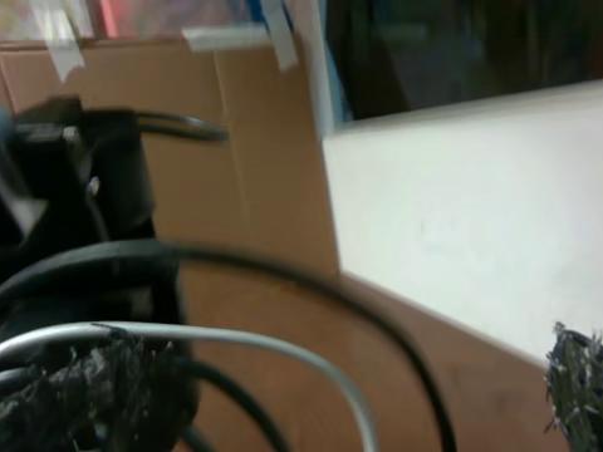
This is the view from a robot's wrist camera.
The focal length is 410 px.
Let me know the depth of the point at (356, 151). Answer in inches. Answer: approx. 35.3 inches
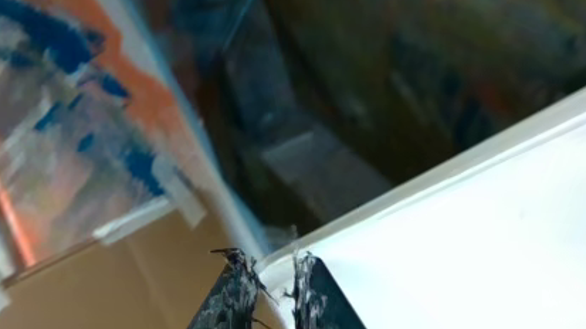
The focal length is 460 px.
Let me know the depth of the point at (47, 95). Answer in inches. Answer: approx. 42.4 inches
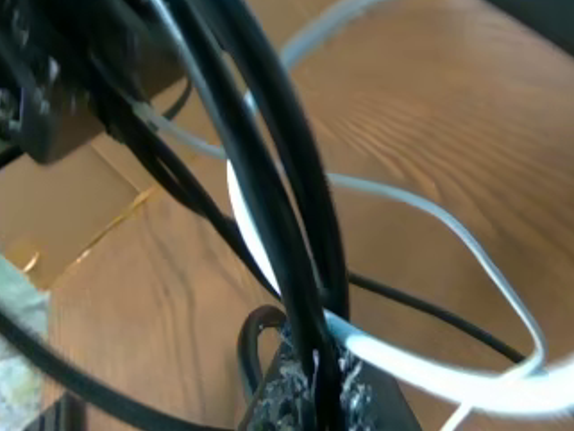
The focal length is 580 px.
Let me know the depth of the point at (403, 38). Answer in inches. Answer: approx. 29.5 inches
